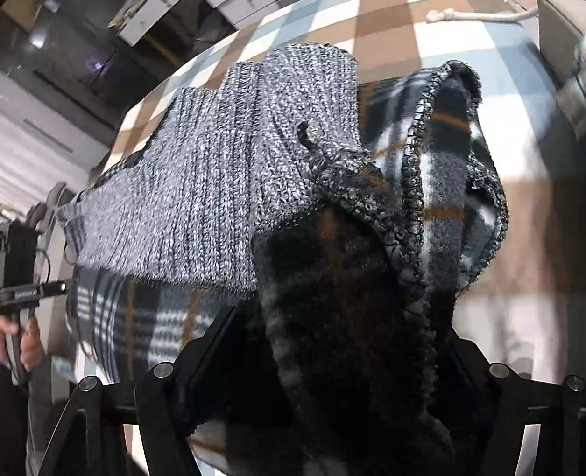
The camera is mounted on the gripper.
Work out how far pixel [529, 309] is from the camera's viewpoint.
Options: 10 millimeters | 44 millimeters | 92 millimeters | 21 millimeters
92 millimeters
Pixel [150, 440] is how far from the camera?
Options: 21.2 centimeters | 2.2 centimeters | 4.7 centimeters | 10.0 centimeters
4.7 centimeters
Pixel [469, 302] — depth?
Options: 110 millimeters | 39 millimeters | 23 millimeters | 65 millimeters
110 millimeters
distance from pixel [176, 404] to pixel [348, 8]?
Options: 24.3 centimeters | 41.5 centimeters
41.5 centimeters
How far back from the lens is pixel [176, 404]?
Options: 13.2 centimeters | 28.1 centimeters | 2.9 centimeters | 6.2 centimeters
6.2 centimeters
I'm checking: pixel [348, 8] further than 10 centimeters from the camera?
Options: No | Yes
Yes
